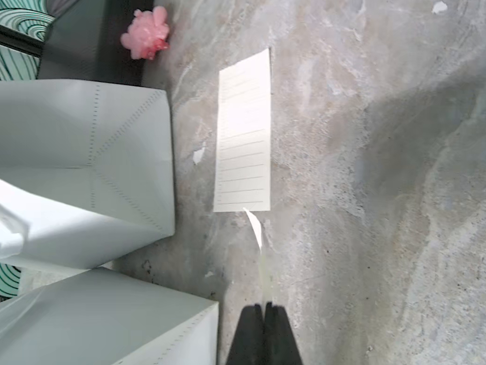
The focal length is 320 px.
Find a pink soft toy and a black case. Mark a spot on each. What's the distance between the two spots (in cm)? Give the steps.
Pink soft toy: pixel (145, 34), depth ≈ 39.4 cm
Black case: pixel (83, 53), depth ≈ 44.6 cm
Gap across the image ≈ 10.7 cm
Depth gap = 44.6 − 39.4 = 5.2 cm
Straight-line distance = √(gap across the image² + depth gap²) = √(10.7² + 5.2²) = 11.9 cm
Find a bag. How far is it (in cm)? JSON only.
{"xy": [96, 350], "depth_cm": 21.7}
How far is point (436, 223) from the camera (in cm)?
18.5
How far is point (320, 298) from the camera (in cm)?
21.8
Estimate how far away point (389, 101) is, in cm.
21.6
